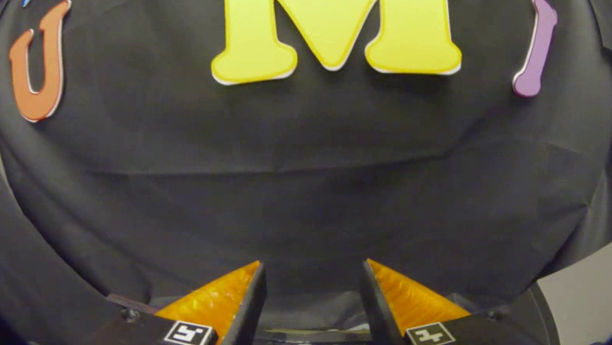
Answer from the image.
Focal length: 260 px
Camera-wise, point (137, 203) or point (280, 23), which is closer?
Point (280, 23).
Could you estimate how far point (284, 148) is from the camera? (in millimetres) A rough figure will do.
About 427 mm.
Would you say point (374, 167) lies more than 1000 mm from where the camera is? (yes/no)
No.
